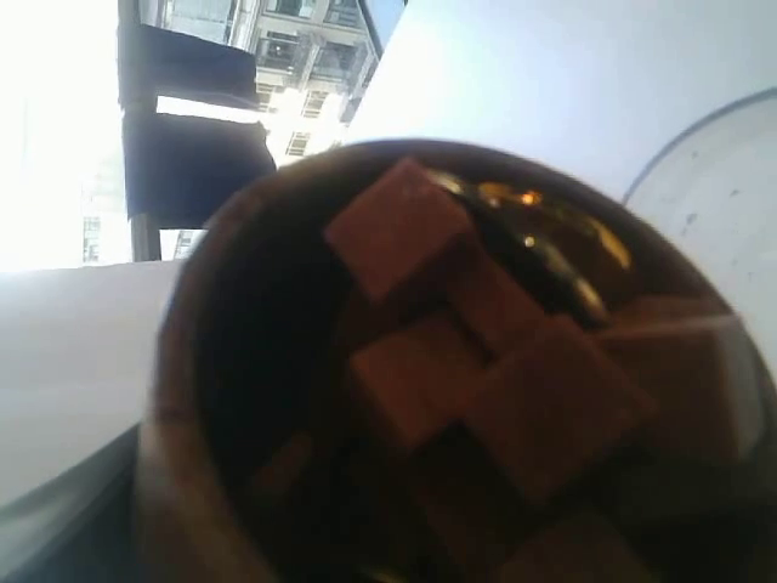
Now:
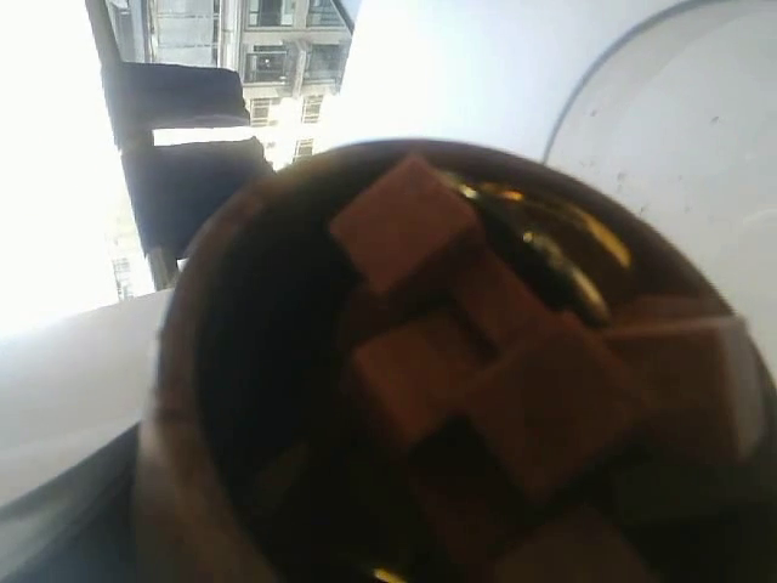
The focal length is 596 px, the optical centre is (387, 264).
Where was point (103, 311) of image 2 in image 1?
[90, 271]
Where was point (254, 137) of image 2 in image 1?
[259, 122]
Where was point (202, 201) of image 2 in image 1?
[196, 176]
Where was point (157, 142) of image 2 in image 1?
[160, 109]
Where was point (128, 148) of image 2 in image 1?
[130, 110]
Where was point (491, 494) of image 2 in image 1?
on the gripper
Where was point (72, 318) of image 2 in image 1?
[57, 273]
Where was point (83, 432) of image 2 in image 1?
[50, 390]
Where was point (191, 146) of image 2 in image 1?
[194, 119]
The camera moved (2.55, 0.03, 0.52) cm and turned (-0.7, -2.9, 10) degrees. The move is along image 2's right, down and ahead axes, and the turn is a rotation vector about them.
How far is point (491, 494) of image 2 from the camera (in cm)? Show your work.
In image 1: it moves with the camera, so can't triangulate
Estimated depth ≈ 7.2 cm
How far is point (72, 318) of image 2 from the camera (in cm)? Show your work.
In image 1: (57, 273)
Lens distortion: small
Corrected for the turn = (57, 273) rotated by (0.7, 2.9, -10) degrees = (101, 319)
Parallax in x = 101 - 72 = 29 px
Pixels from centre = 101 - 387 = -286 px
Depth = (focal length × move right - pixels from centre × move ahead) / parallax = (596 × 2.55 - (-286) × 0.52) / 29 = (1519.8 - (-148.72)) / 29 = 1668.52 / 29 = 57.5 cm
